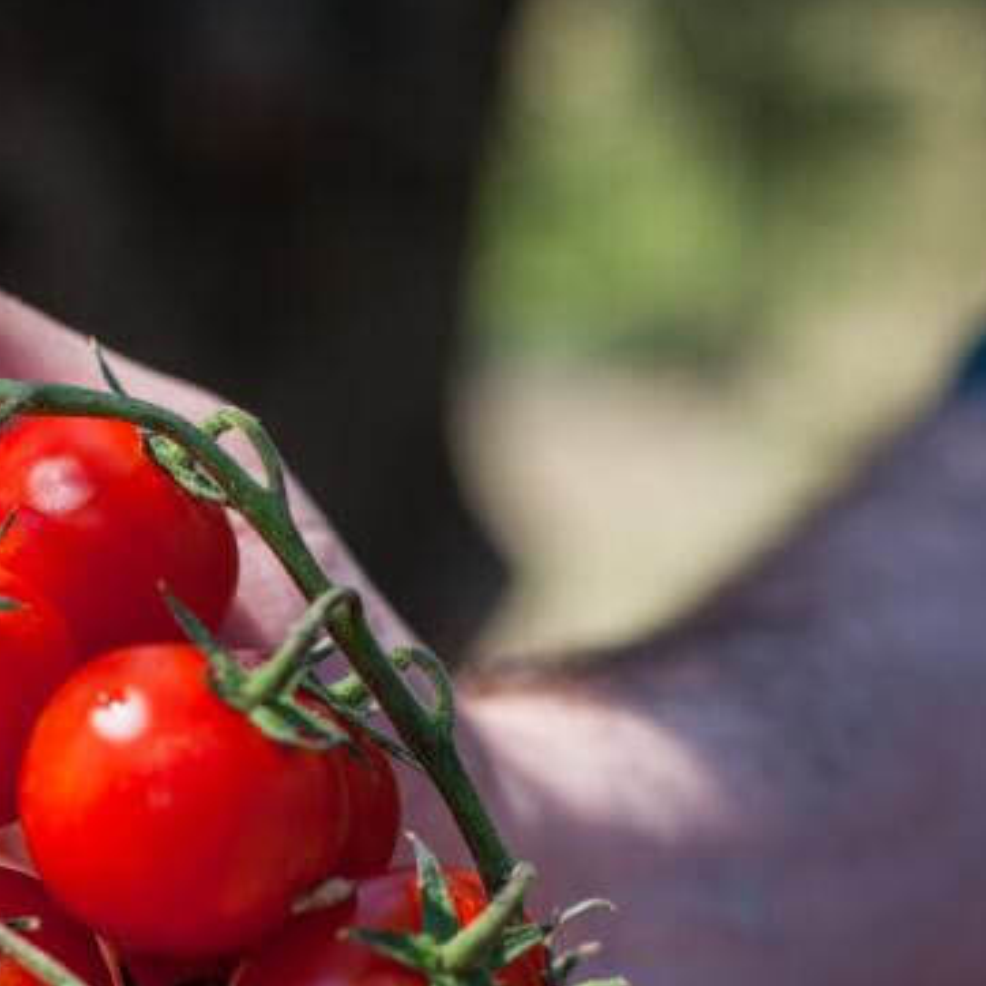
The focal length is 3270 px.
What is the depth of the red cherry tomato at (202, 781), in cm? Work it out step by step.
Edge pixels: (17, 805), (347, 805)
Physical span ~ 3.0 cm
Span in pixels = 347 - 17 = 330 px
Depth = focal length * physical span / span in pixels = 3270 * 3.0 / 330 = 29.7 cm
